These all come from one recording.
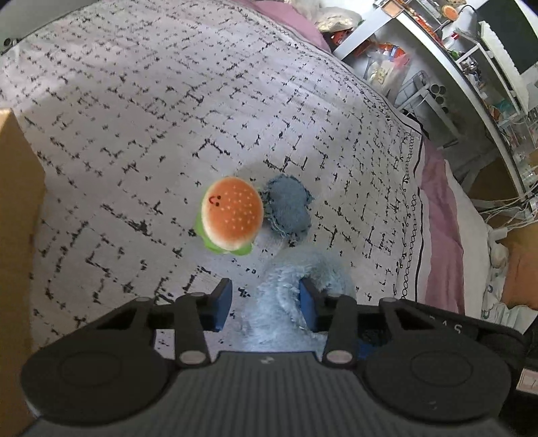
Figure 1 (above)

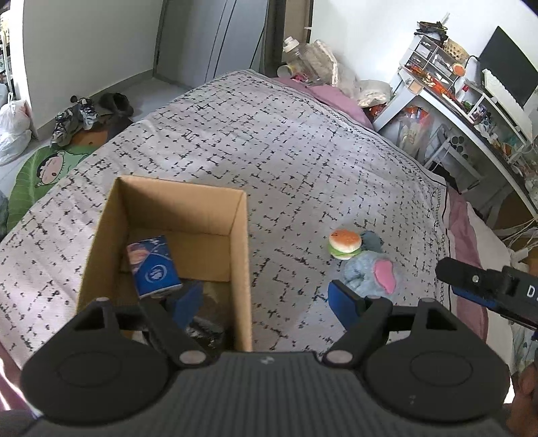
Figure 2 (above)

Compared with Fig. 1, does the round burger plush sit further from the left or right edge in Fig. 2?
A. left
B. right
A.
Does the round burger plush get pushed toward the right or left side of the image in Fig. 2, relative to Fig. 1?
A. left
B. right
B.
